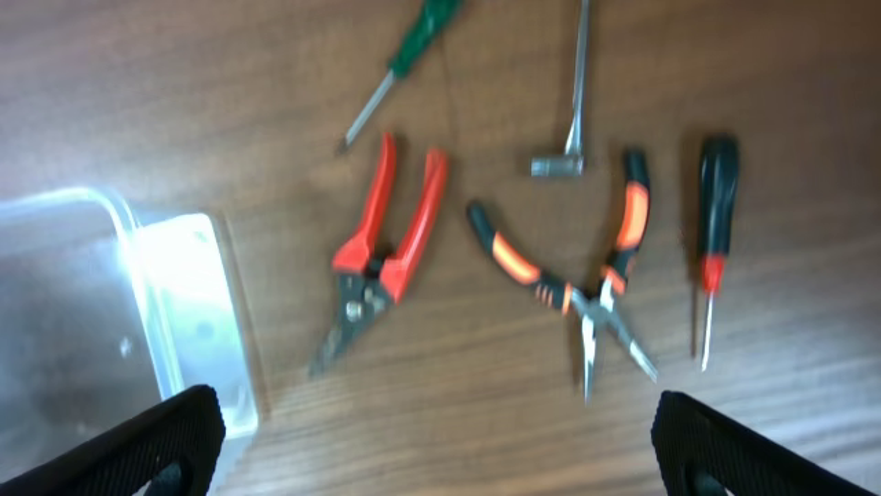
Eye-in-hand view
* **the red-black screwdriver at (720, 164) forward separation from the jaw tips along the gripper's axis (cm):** 19.4
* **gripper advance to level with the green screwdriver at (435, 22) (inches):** 9.4
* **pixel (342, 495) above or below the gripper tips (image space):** below
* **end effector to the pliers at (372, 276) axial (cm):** 18.8
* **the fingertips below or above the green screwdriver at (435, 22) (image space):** below
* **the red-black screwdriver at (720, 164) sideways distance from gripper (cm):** right: 17.1
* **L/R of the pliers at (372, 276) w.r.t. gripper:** left
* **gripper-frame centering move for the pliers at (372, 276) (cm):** left: 4.3 / down: 6.9
